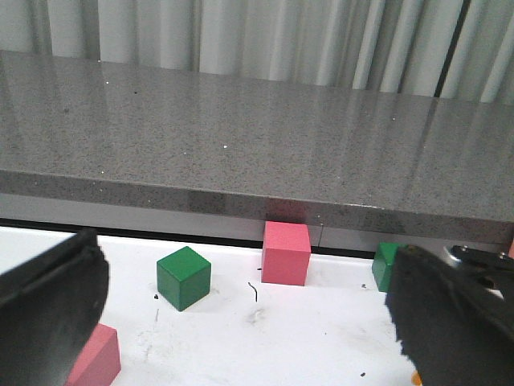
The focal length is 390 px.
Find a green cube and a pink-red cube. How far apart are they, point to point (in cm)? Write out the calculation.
Green cube: pixel (182, 271), depth: about 46.7 cm
Pink-red cube: pixel (286, 248), depth: about 50.5 cm
Gap in the image plane: about 12.7 cm
Depth gap = 50.5 - 46.7 = 3.8 cm
Straight-line distance = sqrt(gap in the image plane^2 + depth gap^2) = sqrt(12.7^2 + 3.8^2) = 13.3 cm
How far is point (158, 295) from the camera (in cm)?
49.5
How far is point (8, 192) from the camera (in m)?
0.563
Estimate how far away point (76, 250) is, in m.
0.082
